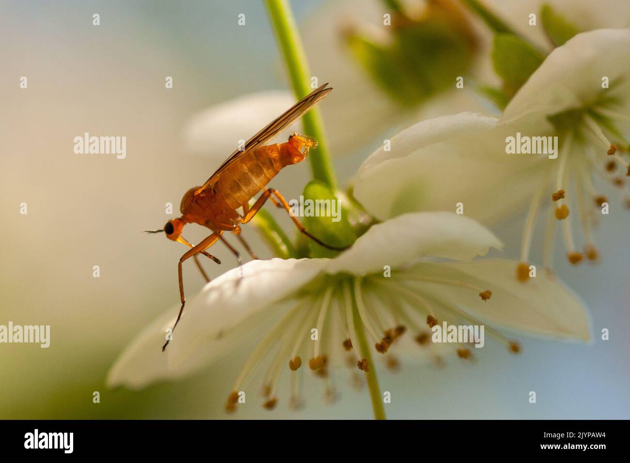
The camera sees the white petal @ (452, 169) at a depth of 5.0 centimeters.
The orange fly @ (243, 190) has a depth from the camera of 4.9 centimeters.
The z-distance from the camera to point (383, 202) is 4.9 centimeters.
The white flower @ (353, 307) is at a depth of 5.2 centimeters.
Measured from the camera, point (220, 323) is 4.4 centimeters away.
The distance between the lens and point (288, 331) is 5.3 centimeters.
